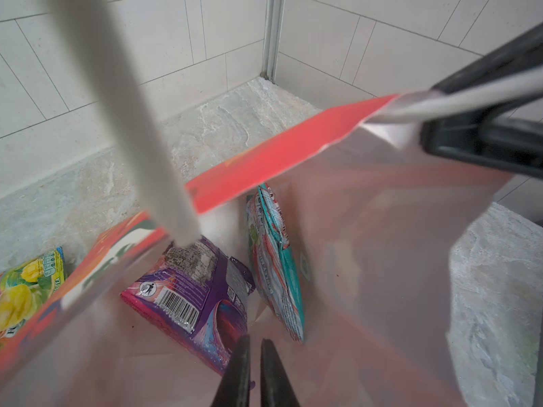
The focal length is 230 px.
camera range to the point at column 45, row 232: 0.308 metres
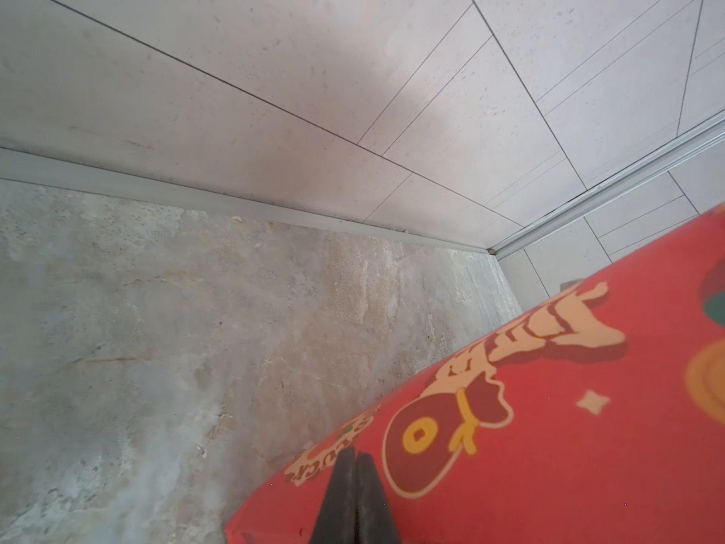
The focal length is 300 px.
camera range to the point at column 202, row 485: 0.143 metres
